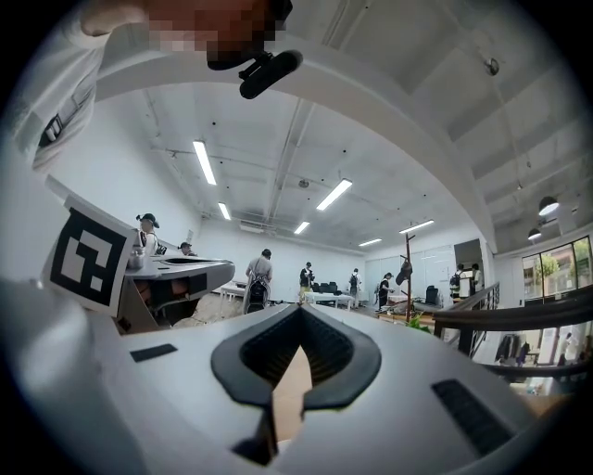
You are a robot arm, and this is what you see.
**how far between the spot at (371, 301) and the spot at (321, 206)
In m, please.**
about 4.8m

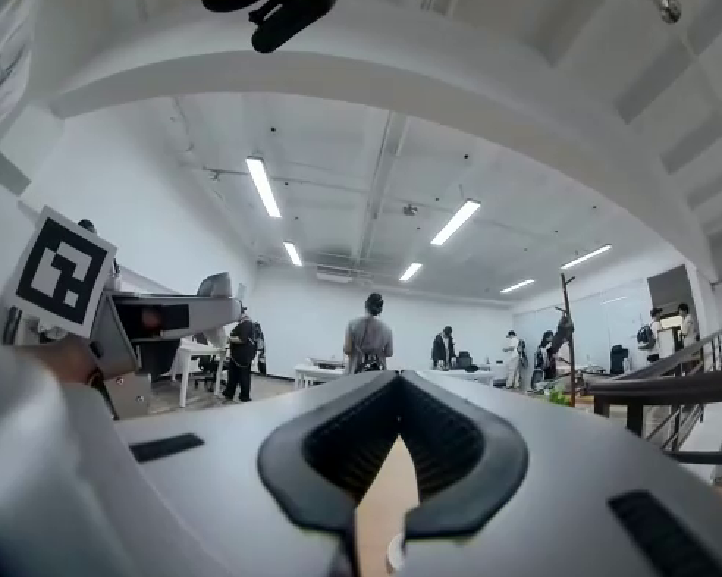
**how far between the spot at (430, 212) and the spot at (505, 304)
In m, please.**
about 4.2m

